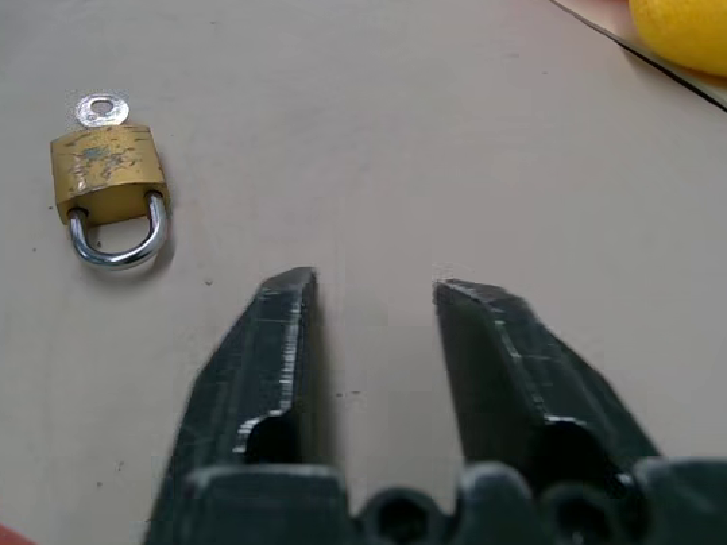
Query: Depth check: is the spot at (258, 205) in front of the spot at (255, 12) from the camera's point of view? Write 1 for yes and 0 for no.
Result: 1
Query: Depth order question: does the spot at (161, 176) come after the spot at (54, 112) going away from the camera? Write 1 for yes and 0 for no.
Result: 0
Query: Is the spot at (381, 474) more in the foreground than the spot at (592, 89)? Write 1 for yes and 0 for no.
Result: 1
Query: How far does the camera sit from the spot at (76, 513), in mm?
Result: 84 mm
Query: In three-dimensional space, how far apart are the spot at (54, 112) and the spot at (381, 474), in mm?
Result: 130 mm
Query: Not the pixel distance, the real one: how far is the spot at (161, 176) from the spot at (76, 513), in mm?
Result: 73 mm
